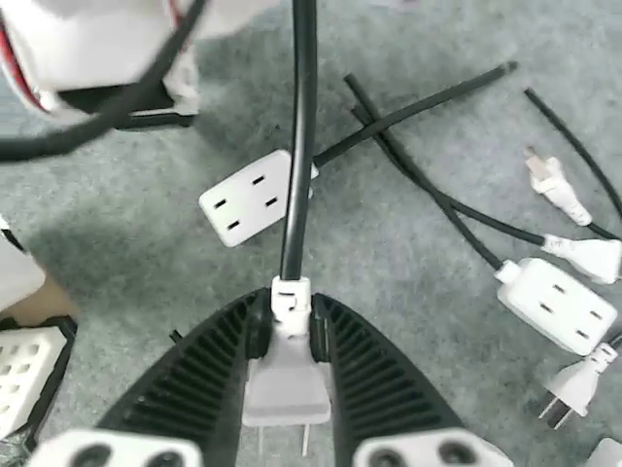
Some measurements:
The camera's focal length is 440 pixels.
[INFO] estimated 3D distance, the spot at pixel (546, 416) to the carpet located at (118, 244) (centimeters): 24.5
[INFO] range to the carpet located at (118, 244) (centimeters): 22.6
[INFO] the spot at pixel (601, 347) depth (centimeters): 24.1
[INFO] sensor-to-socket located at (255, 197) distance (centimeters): 21.1
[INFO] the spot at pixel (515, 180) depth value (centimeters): 24.1
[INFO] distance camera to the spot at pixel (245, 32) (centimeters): 23.7
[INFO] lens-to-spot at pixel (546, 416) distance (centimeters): 24.0
